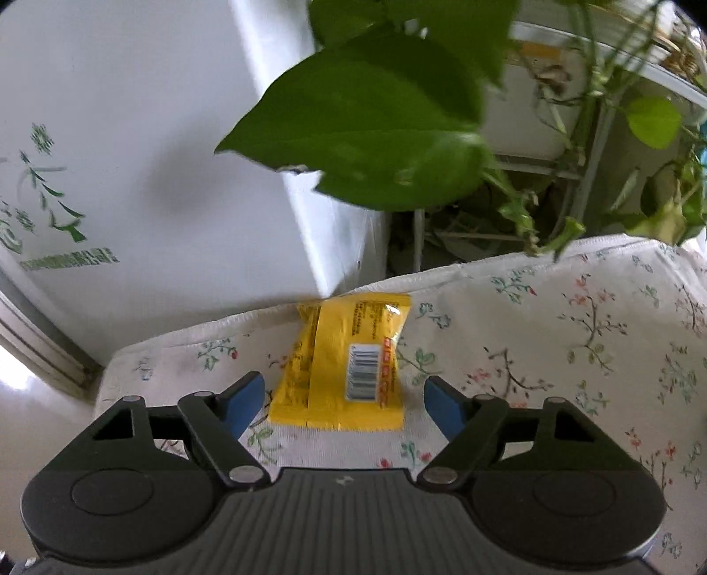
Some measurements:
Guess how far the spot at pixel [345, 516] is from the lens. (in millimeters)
46
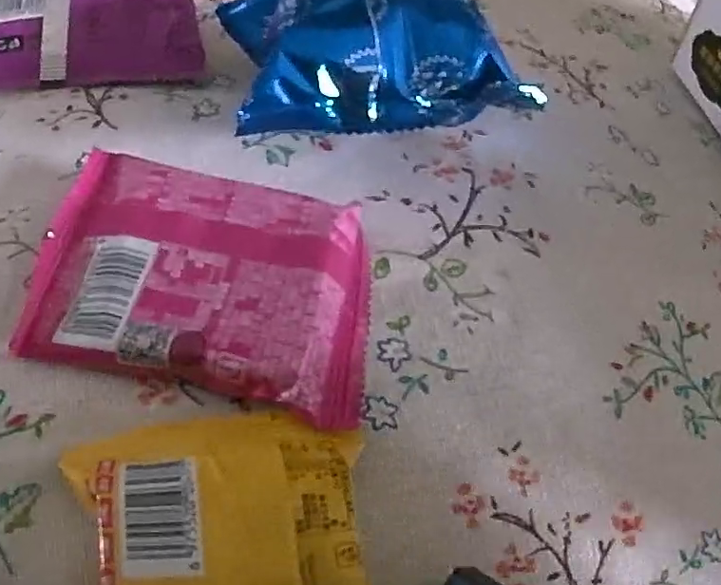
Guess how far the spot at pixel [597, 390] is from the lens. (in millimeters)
190
